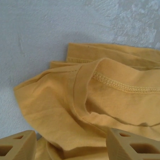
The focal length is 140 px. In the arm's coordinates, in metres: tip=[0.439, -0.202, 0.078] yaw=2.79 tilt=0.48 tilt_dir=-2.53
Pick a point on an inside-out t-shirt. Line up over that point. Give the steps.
Inside-out t-shirt: pixel (63, 106)
Where the gripper would land: (59, 120)
Gap right in the picture ≈ 0.004 m
Gap up in the picture ≈ 0.012 m
Picture right, in the arm's axes = (cos(yaw), sin(yaw)) = (cos(2.79), sin(2.79)) = (-0.939, 0.344)
Picture up, in the arm's axes = (-sin(yaw), cos(yaw)) = (-0.344, -0.939)
Move = gap right × picture right + gap up × picture up = 0.004 × (-0.939, 0.344) + 0.012 × (-0.344, -0.939) = (-0.008, -0.010) m
Goal = tip + move = (0.439, -0.202) + (-0.008, -0.010) = (0.431, -0.212) m
Distance to move = √((-0.008)² + (-0.010)²) = 0.013 m
Lined up already (within 0.02 m)? 0.013 < 0.02, so yes
